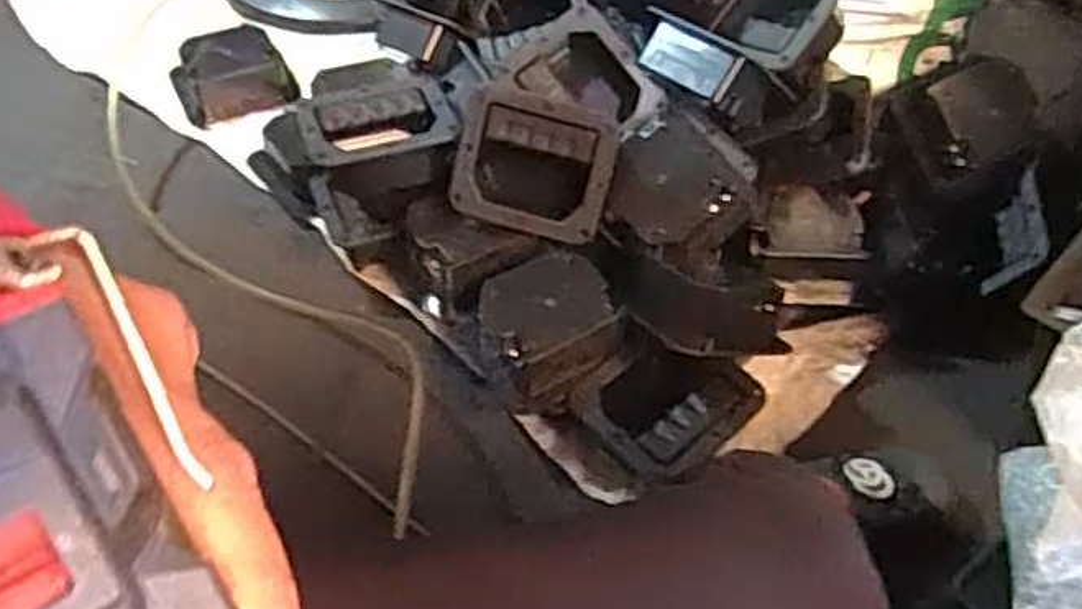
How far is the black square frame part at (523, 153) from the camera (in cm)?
98.6
